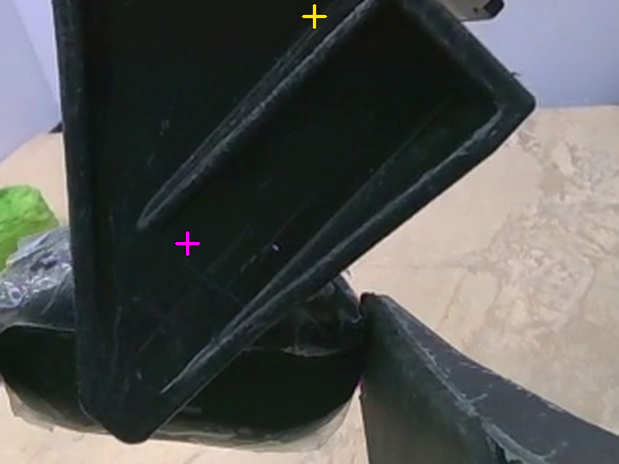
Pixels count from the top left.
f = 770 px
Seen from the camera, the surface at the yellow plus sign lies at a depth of 10.0 centimetres.
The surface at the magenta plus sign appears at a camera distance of 11.0 centimetres.
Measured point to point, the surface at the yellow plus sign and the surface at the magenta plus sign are 3.7 centimetres apart.
